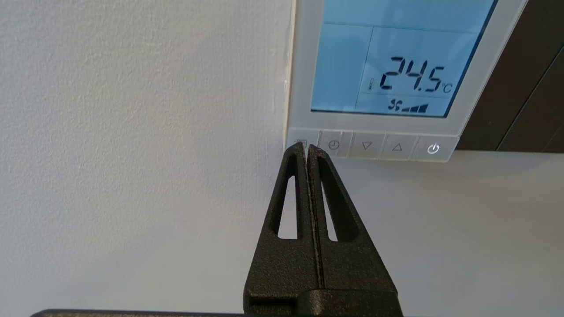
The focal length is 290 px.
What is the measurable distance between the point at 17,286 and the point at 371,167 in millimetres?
251

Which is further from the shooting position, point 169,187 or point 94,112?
point 169,187

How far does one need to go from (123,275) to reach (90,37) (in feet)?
0.551

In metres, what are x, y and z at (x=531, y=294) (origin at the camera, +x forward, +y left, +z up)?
(0.259, -0.228, -0.120)

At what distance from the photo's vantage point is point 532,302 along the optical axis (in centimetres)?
26.9

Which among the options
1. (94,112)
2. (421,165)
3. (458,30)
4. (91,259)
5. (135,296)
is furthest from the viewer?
(135,296)

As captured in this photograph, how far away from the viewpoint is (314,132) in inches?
5.23

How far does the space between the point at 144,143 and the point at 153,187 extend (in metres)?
0.030

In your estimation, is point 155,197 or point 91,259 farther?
point 91,259

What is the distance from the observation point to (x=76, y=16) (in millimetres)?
115

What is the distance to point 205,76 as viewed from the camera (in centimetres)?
13.3

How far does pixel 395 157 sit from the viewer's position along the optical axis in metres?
0.142

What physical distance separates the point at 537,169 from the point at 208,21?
20.3 centimetres

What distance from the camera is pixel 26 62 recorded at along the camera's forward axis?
0.405 feet

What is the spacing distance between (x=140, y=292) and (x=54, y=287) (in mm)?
57

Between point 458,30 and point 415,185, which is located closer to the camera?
point 458,30

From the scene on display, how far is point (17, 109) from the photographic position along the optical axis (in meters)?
0.134

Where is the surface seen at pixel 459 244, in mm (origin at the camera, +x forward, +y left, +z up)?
(210, -132, -60)

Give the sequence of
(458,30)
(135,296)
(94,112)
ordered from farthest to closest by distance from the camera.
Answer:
(135,296) → (94,112) → (458,30)

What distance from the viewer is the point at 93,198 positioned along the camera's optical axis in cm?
16.9

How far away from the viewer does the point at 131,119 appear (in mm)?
144

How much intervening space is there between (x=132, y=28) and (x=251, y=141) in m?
0.073

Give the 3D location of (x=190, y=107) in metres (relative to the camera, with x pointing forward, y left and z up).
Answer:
(0.142, 0.045, 0.027)
